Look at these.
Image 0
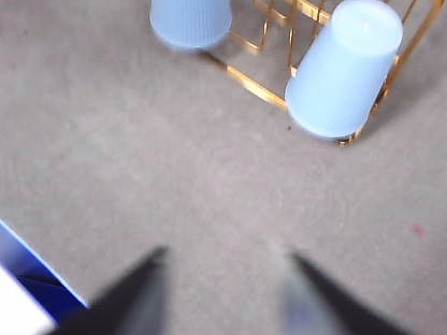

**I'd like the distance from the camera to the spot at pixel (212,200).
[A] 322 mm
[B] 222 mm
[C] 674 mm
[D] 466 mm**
[D]

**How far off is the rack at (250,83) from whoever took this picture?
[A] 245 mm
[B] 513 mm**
[B]

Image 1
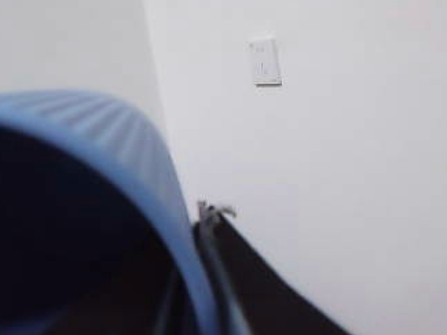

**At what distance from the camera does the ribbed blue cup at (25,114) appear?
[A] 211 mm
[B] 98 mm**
[B]

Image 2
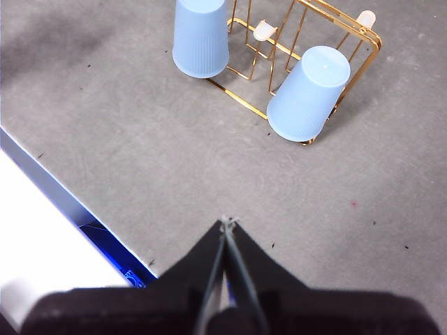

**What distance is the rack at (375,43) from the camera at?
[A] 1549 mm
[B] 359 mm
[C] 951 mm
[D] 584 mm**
[B]

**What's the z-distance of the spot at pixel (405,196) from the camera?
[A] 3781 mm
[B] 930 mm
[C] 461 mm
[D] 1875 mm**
[C]

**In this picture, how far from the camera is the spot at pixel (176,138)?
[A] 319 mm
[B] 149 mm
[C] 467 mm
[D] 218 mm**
[C]

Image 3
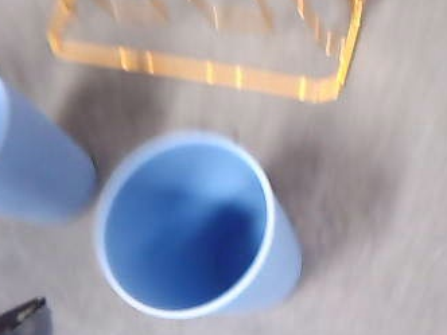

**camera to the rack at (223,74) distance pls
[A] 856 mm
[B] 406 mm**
[B]

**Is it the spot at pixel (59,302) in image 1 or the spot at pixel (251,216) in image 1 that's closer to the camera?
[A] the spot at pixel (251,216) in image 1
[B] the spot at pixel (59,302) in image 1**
[B]

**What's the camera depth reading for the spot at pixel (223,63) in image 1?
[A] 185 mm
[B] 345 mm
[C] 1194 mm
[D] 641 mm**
[C]

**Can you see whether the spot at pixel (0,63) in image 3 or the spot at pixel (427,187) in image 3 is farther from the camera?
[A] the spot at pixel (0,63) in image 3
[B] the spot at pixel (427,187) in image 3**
[A]

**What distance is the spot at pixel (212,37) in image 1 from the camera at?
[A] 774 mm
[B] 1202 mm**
[B]

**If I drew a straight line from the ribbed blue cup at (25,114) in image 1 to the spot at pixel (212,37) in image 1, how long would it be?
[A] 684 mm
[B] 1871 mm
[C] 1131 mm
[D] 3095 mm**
[C]

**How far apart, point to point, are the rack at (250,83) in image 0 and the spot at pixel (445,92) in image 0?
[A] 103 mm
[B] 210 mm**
[B]

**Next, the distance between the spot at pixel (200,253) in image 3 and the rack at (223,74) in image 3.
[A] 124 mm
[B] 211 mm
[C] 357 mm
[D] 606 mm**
[A]

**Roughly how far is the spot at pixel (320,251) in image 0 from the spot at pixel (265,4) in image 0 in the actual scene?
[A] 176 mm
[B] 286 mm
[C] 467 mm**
[B]

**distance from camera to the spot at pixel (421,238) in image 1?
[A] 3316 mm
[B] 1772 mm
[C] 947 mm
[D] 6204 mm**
[C]

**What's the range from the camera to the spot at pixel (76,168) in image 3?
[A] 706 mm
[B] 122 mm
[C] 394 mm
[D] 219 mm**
[C]

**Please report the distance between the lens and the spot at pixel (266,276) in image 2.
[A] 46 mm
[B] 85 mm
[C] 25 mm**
[B]

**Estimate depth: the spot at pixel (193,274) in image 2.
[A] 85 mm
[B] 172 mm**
[A]

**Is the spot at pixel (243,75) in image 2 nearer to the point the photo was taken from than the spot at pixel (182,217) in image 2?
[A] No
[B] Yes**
[A]

